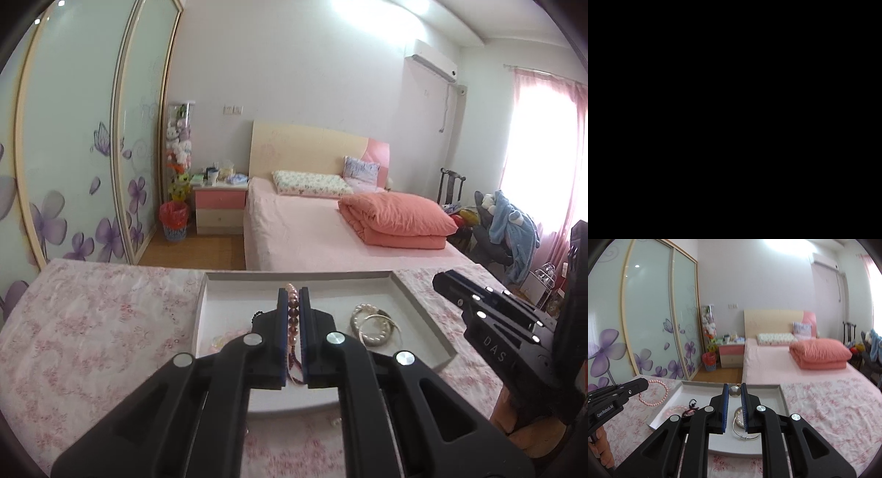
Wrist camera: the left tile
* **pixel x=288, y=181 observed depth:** 1.82 m
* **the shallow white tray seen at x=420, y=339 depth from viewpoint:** 0.28 m
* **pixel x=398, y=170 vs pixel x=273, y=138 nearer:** pixel x=273, y=138
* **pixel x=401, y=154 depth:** 2.38 m
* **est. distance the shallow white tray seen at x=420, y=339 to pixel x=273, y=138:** 2.04 m
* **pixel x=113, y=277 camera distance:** 0.30 m
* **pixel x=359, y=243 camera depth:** 1.25 m
